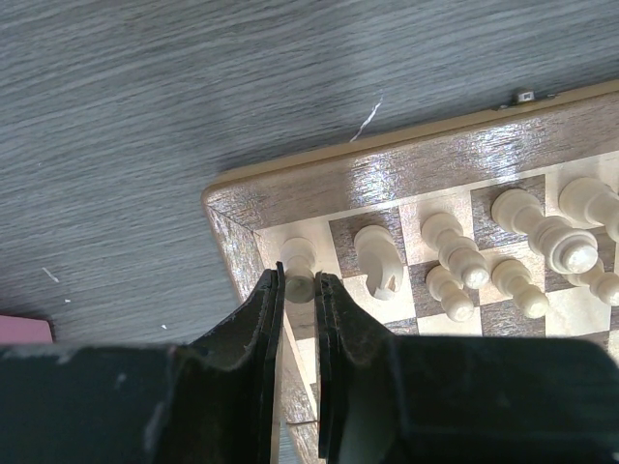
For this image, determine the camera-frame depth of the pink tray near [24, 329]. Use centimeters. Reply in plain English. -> I'd say 20.7 cm.
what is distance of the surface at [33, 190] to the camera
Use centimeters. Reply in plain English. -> Approximately 18.7 cm.
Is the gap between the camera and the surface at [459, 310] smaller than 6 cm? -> no
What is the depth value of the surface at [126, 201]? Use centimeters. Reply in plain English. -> Around 18.8 cm.
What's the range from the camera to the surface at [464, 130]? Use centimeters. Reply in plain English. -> Looks like 14.8 cm.
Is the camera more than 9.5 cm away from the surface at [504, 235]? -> yes
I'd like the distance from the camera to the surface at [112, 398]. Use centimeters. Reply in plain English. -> Estimated at 3.0 cm.
